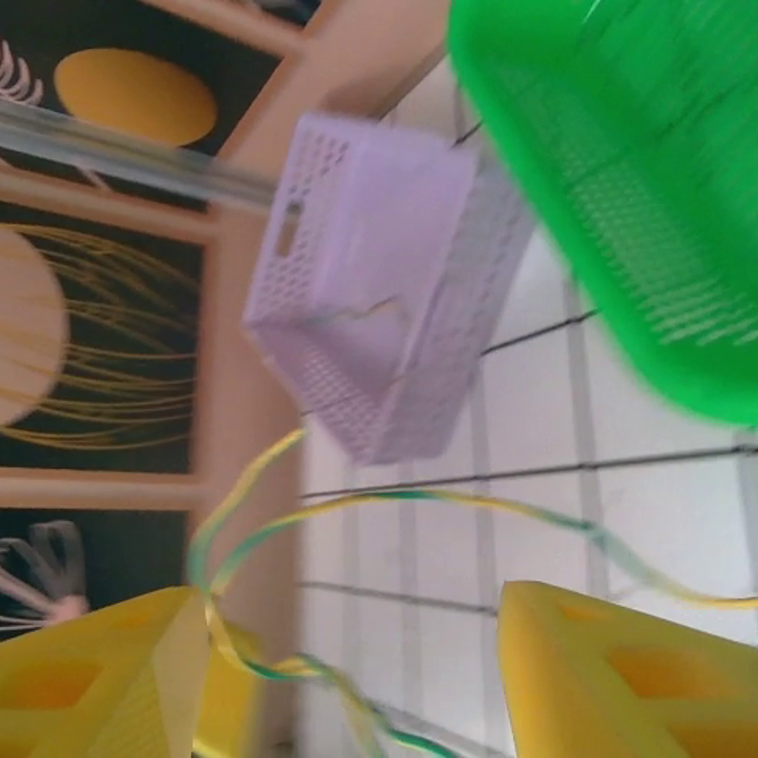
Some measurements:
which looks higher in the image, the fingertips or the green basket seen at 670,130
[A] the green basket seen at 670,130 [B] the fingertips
A
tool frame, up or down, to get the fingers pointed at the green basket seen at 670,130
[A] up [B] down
A
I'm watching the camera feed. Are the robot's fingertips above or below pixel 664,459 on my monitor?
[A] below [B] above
A
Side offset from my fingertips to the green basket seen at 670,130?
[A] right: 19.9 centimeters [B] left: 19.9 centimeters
A
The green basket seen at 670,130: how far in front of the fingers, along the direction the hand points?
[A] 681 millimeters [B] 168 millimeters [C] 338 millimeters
C
